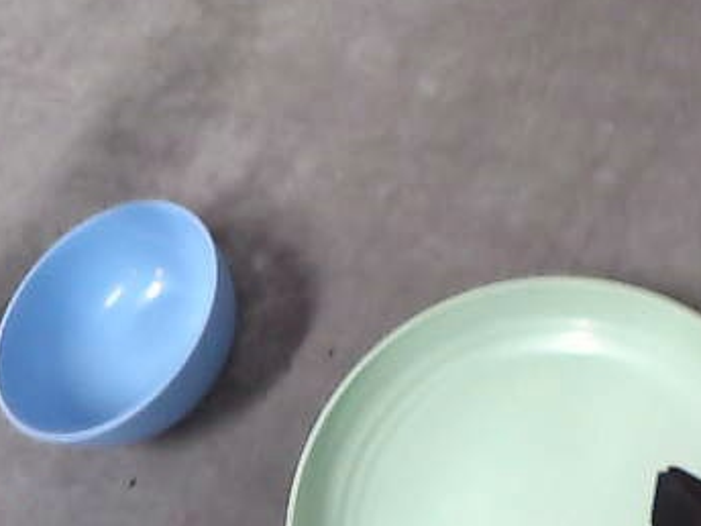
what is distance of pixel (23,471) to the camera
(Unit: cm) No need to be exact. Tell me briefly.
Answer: Maybe 50 centimeters.
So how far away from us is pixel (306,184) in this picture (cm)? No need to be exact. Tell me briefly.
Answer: 52 centimeters.
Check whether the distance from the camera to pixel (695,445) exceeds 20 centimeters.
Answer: Yep.
